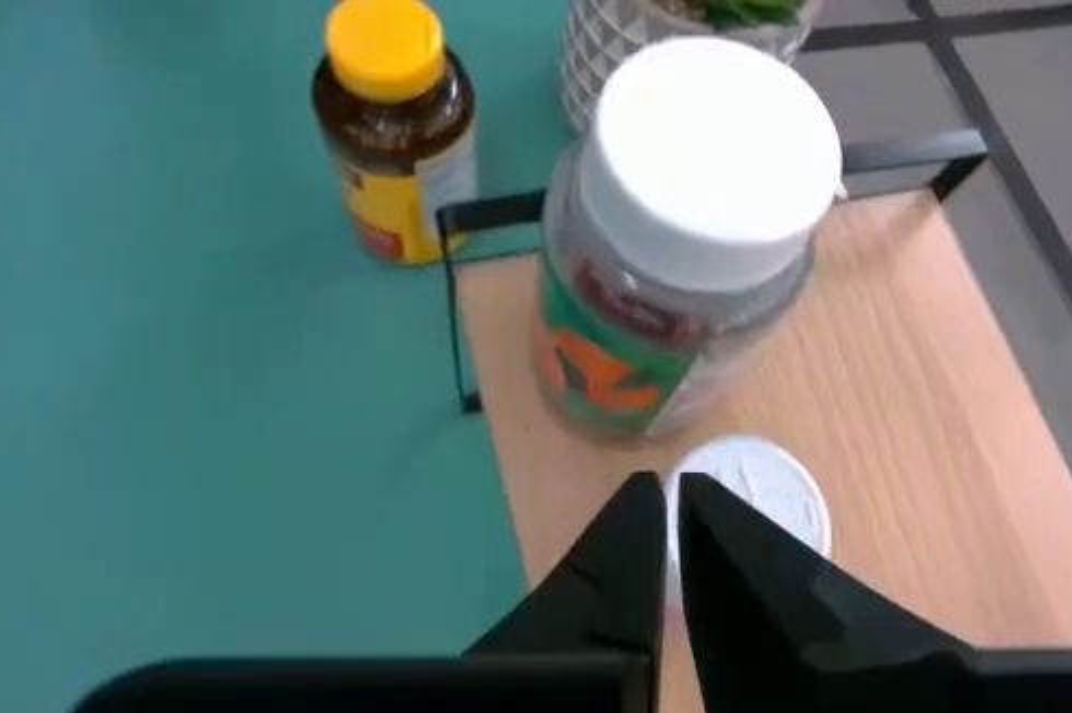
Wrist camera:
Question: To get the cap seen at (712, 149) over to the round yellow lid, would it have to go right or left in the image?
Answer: left

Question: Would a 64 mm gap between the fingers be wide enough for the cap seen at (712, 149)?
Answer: yes

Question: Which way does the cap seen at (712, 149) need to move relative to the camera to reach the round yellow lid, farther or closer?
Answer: farther

